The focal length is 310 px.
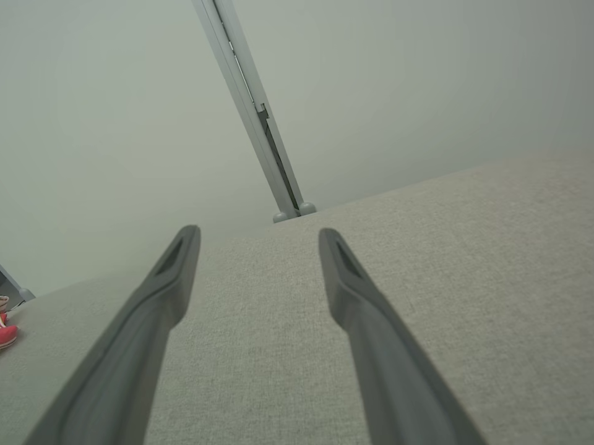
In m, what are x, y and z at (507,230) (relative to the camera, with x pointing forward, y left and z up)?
(0.291, -0.189, -0.007)

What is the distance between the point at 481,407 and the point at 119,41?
771 mm

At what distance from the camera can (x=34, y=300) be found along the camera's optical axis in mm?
525

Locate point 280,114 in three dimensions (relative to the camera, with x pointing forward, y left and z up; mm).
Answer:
(651, 37, 234)

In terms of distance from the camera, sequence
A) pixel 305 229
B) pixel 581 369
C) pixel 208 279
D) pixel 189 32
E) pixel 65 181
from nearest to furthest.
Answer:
1. pixel 581 369
2. pixel 208 279
3. pixel 305 229
4. pixel 189 32
5. pixel 65 181

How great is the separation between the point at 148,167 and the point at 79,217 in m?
0.287

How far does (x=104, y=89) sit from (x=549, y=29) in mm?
887

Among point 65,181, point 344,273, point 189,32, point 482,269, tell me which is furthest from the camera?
point 65,181

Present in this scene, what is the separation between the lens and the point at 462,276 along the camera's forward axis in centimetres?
25.8

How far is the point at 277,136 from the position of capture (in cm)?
67.5

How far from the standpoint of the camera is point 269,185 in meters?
0.723

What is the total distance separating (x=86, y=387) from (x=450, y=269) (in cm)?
27.4

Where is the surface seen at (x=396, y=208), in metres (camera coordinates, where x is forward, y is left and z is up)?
(0.386, -0.120, 0.017)

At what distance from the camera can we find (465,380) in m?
0.192

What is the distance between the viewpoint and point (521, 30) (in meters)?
0.572

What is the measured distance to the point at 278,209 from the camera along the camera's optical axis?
756mm

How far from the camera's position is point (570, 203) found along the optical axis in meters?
0.296

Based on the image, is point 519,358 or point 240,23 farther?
point 240,23

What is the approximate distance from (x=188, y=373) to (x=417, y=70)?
0.644 metres

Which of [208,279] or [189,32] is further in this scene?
[189,32]

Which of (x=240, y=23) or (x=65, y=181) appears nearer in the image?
(x=240, y=23)

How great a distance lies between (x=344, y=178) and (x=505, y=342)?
0.549m

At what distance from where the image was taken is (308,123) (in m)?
0.660
